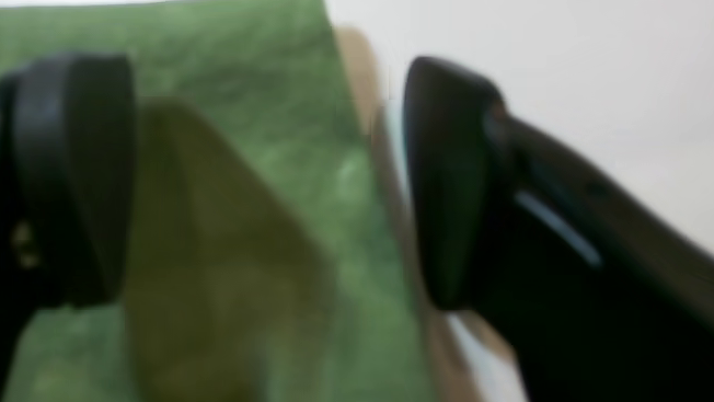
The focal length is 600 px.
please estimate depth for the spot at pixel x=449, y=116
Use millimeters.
91 millimeters

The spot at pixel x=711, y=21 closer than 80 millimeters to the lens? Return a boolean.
False

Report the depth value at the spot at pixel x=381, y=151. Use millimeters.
107 millimeters

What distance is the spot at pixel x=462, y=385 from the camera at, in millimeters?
105 millimeters

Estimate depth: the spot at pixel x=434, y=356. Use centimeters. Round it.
10 centimeters

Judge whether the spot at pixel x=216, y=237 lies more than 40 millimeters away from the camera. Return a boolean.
True

